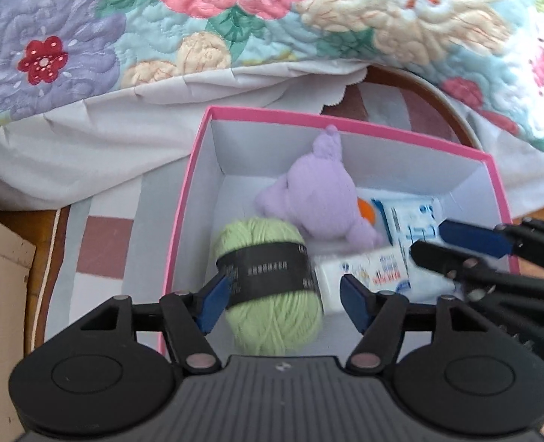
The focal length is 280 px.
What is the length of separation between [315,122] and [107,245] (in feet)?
0.814

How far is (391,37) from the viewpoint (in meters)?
0.170

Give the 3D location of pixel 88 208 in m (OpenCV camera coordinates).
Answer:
(-0.220, -0.013, 0.284)

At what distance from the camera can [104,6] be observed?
0.147m

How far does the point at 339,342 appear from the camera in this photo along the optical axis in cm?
25.1

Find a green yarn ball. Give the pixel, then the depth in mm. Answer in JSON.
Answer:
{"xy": [272, 283], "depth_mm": 195}

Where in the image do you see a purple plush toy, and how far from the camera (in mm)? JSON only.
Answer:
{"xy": [317, 193], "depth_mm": 228}

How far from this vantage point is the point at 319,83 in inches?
10.94

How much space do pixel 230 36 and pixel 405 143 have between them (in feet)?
0.606

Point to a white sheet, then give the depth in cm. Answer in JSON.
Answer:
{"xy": [91, 140], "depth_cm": 23.7}

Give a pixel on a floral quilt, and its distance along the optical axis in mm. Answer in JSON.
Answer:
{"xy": [241, 28], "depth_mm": 203}

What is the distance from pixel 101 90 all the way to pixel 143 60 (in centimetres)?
4.8

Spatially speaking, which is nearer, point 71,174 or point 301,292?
point 301,292

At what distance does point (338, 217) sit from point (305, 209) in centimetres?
2.8

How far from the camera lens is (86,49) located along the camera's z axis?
167 millimetres

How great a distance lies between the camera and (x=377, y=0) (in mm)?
139

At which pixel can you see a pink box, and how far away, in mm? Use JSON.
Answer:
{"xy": [317, 118], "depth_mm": 213}

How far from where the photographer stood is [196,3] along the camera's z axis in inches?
7.15

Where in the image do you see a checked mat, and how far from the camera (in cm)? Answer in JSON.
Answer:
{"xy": [103, 245], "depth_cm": 27.0}

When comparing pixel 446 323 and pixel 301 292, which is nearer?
pixel 446 323

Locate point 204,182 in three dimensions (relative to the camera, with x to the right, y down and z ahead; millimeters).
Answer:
(-58, -33, 236)

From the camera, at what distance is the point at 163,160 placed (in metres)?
0.290
